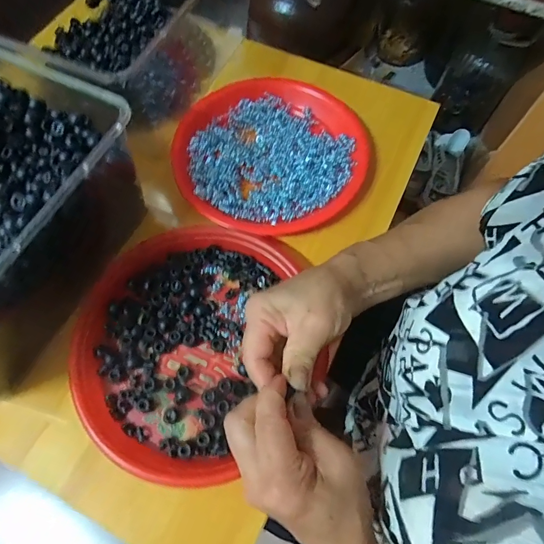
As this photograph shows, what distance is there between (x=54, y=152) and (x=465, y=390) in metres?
0.387

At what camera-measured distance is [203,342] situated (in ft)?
1.215

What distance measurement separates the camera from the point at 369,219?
1.951ft

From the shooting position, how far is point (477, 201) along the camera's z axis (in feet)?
1.134

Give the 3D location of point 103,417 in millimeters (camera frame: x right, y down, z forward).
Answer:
(-152, 131, 334)

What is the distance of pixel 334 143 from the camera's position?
45.7 cm

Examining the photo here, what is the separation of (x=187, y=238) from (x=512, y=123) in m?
0.892

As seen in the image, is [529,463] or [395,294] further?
[395,294]

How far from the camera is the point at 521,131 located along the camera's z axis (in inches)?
26.12

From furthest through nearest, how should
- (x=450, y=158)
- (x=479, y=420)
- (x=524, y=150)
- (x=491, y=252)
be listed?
(x=450, y=158), (x=524, y=150), (x=491, y=252), (x=479, y=420)

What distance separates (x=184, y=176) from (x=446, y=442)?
1.196ft

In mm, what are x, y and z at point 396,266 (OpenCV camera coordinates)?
(105, -5, 315)

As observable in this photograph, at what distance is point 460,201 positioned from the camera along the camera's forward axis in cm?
35.4

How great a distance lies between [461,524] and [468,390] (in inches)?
2.56

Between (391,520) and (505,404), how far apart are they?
101 millimetres

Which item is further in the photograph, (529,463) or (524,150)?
(524,150)

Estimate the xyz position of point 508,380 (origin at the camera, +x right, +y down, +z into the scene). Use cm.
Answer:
(12.5, 5.7, 20.0)

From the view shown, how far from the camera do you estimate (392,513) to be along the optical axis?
0.756 feet

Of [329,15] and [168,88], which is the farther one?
[329,15]

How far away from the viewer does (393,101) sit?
1.710 ft

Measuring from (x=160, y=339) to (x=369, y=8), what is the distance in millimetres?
1071

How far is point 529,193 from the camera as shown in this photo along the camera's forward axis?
278 millimetres

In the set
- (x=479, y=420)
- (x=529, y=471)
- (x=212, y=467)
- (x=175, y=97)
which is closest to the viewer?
(x=529, y=471)
